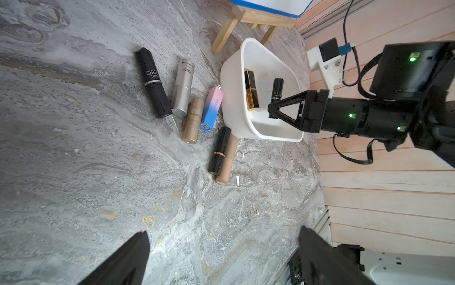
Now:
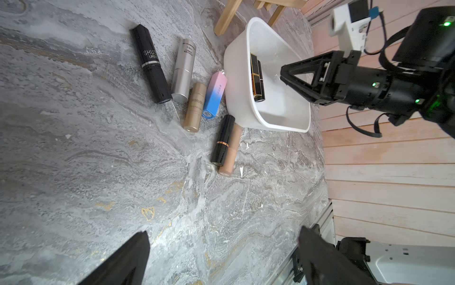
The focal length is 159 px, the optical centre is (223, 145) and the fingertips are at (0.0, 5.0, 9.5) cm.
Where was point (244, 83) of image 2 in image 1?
[239, 97]
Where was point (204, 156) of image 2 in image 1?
[201, 166]
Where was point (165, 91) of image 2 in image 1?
[166, 107]
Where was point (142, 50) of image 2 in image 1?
[145, 70]
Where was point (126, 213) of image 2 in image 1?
[128, 222]
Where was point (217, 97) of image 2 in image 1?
[214, 110]
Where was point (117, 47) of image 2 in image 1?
[122, 68]
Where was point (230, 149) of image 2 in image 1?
[227, 159]
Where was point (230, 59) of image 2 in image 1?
[226, 75]
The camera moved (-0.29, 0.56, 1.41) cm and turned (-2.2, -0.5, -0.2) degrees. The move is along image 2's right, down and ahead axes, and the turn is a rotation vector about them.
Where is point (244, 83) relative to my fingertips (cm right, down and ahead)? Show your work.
Match in image 1: (239, 97)
Lens distortion: small
With the camera's turn undone = (239, 97) rotated by (2.2, 0.5, 0.2) degrees = (241, 90)
Disparity in y = 90 - 83 = 7 px, too small to triangulate
Estimated depth ≈ 22.7 cm
Right of the camera ≈ 3.0 cm
Down from the camera ≈ -8.3 cm
From the fingertips = (right, down, depth) - fingertips = (3.0, -8.3, 22.7) - (0.0, 5.0, 9.5) = (3.0, -13.3, 13.2) cm
Would closing now pinch that exact spot? no
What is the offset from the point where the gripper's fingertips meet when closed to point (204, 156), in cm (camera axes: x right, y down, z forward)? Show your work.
Match in image 1: (201, 166)
Lens distortion: small
With the camera's turn undone = (201, 166) rotated by (2.2, 0.5, 0.2) degrees = (202, 160)
Disparity in y = 160 - 156 = 4 px, too small to triangulate
Estimated depth ≈ 23.5 cm
Right of the camera = (x - centre x) × depth / focal length = (204 - 223) × 23.5 / 159 = -2.8 cm
Down from the camera = (y - centre y) × depth / focal length = (156 - 145) × 23.5 / 159 = 1.6 cm
From the fingertips = (right, down, depth) - fingertips = (-2.8, 1.6, 23.5) - (0.0, 5.0, 9.5) = (-2.8, -3.4, 14.0) cm
Would closing now pinch that exact spot? no
